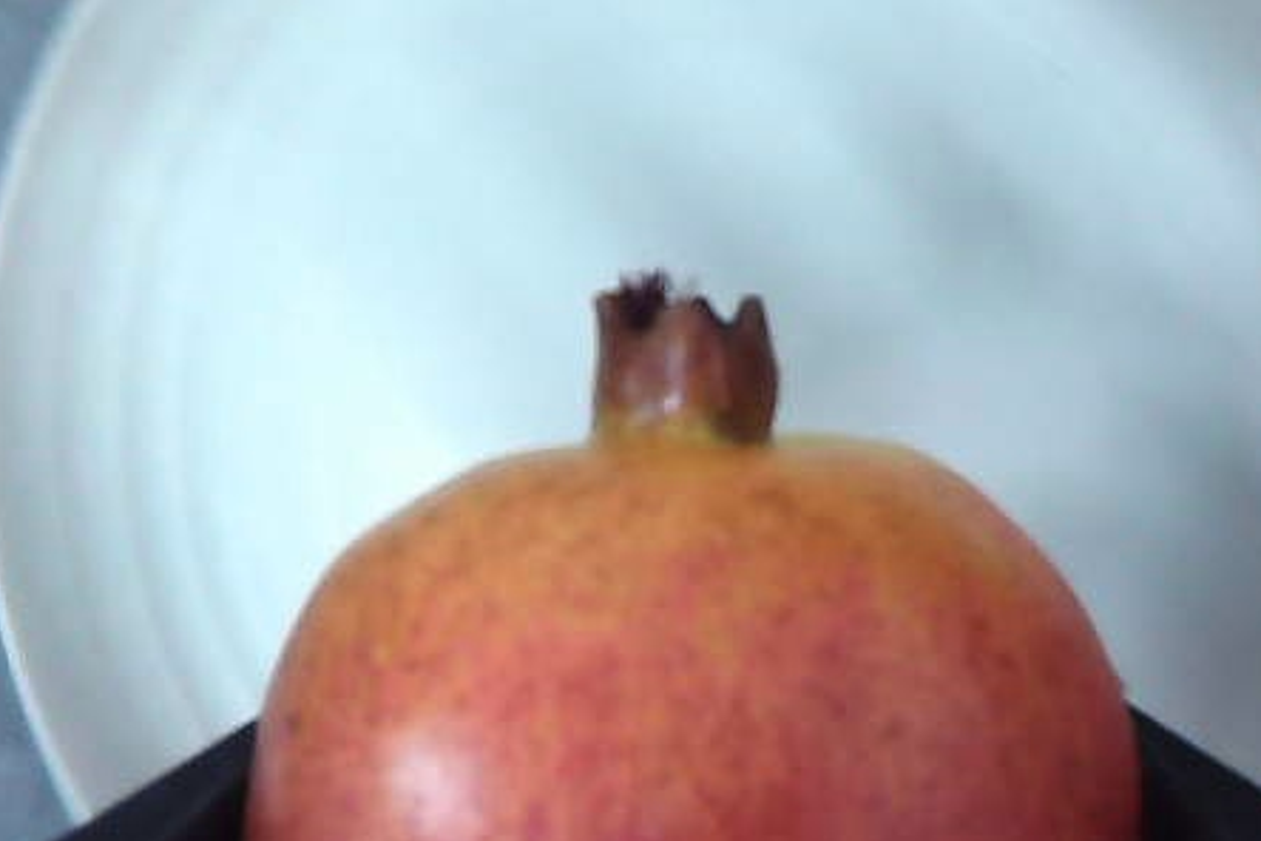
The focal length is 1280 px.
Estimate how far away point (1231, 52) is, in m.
0.178
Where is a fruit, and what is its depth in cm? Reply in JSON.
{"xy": [694, 791], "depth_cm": 7.9}
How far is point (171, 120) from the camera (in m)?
0.211
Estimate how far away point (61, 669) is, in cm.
19.0
